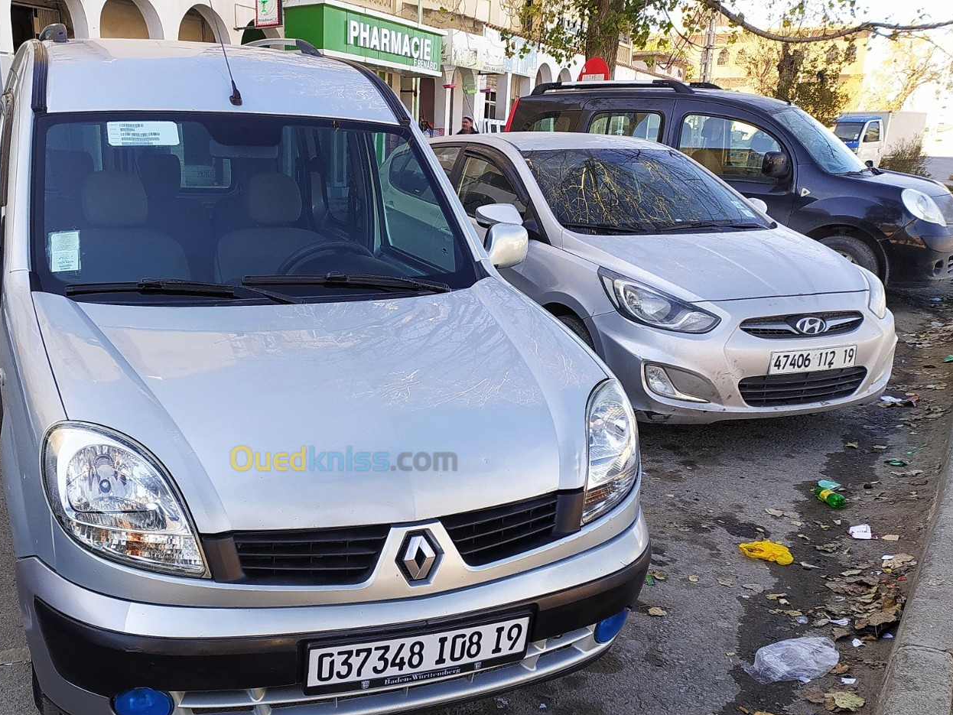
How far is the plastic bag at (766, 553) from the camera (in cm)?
398.8
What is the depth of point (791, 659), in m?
3.178
